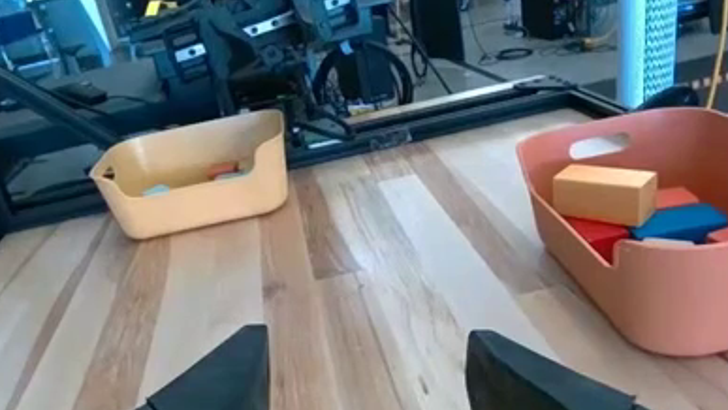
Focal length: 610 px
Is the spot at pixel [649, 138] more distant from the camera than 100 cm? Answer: Nope.
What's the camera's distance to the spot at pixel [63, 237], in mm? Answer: Roughly 684 mm from the viewpoint.
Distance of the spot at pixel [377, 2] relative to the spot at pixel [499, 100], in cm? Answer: About 29.0 cm.
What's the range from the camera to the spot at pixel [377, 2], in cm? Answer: It's roughly 59.3 cm from the lens.
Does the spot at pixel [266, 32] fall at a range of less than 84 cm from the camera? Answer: Yep.
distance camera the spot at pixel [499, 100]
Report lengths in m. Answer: That's 0.826 m.
